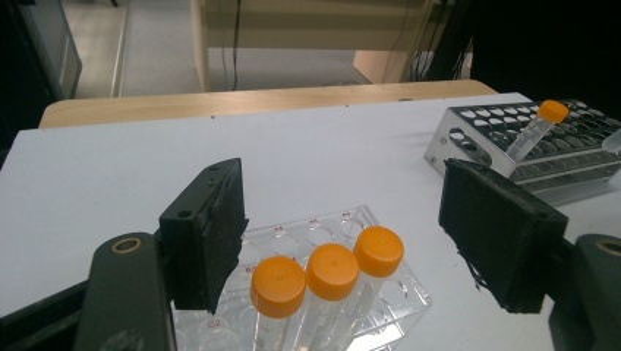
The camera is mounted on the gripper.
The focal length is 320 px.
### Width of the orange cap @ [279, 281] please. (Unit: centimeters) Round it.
About 2 centimeters, judging by the image.

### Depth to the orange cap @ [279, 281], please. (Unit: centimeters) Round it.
The depth is 12 centimeters.

